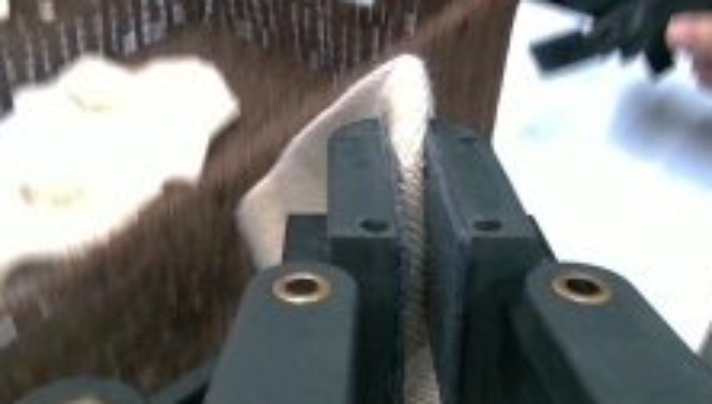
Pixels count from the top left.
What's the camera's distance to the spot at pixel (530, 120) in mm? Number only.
465
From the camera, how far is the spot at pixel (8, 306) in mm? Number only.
186
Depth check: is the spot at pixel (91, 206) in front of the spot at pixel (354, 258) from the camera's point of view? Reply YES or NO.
NO
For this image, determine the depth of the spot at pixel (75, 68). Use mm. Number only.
449
